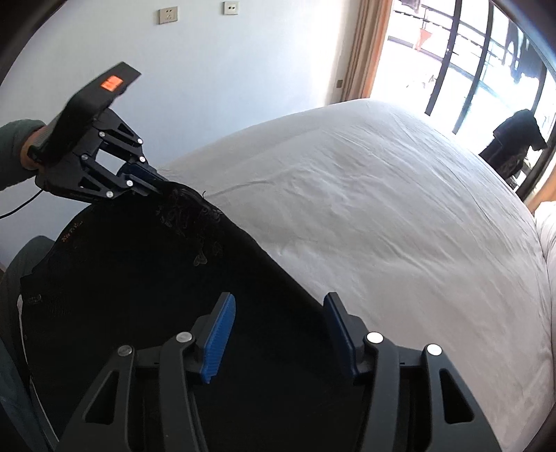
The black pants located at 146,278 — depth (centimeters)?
~20.2 centimeters
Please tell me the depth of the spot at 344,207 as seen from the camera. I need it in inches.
~12.2 inches
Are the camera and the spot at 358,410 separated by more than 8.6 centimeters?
Yes
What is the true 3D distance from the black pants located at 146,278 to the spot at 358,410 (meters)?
~0.265 meters
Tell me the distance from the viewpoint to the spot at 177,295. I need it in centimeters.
~20.0 centimeters
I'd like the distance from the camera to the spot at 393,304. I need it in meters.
~0.231 meters
